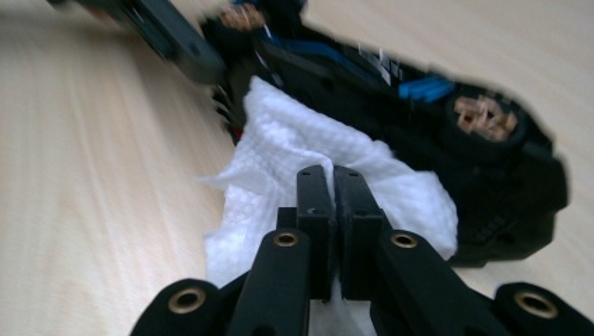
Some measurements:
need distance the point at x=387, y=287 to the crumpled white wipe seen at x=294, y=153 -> approximately 4.9 cm
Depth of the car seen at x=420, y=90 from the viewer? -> approximately 7.9 cm
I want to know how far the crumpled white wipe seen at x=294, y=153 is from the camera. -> approximately 9.7 cm
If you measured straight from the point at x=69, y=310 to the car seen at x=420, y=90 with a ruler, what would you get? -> approximately 13.9 cm
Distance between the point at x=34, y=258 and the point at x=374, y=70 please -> approximately 14.6 cm
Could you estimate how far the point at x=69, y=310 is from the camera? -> approximately 10.9 cm
